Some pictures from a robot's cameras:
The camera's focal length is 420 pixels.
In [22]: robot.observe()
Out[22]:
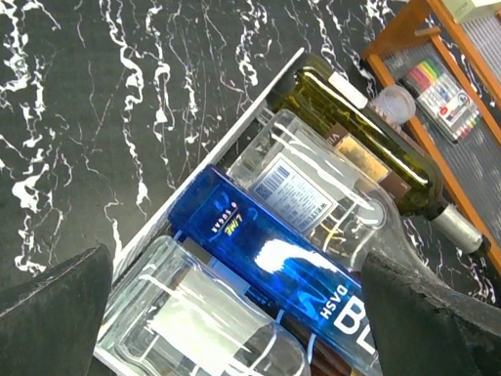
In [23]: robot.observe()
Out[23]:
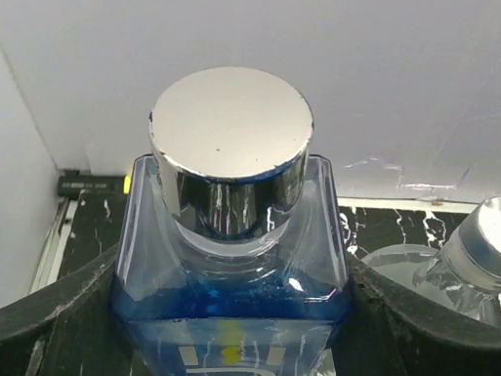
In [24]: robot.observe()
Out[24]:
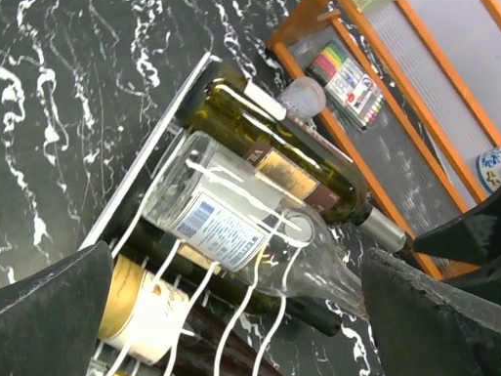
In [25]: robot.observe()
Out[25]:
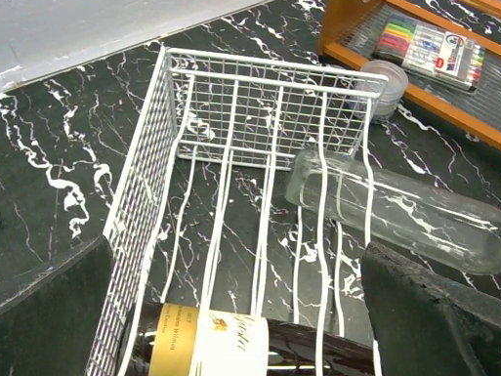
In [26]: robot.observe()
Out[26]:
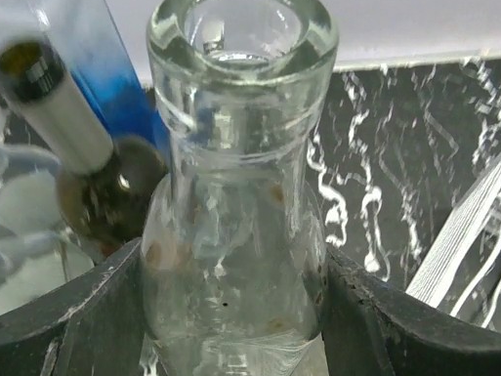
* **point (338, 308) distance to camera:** 117 millimeters
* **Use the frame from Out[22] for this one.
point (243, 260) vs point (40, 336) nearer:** Point (40, 336)
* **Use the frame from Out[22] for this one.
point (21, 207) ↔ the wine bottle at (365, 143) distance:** 370 millimeters
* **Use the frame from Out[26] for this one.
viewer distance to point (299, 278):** 112 millimeters
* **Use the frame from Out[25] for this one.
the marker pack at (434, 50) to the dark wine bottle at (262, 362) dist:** 493 millimeters
